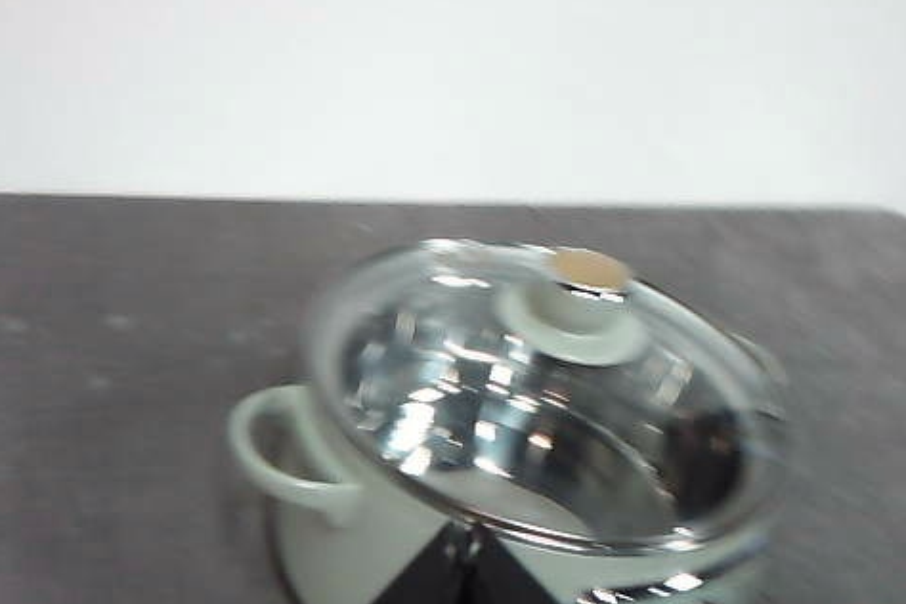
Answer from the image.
Operator: Is the pot near (505, 490) leftward or rightward of the gripper?
Robot: right
Operator: would 300mm of forward travel leave the gripper short of the pot near (505, 490)
Write 1 for yes and 0 for no.
Robot: 1
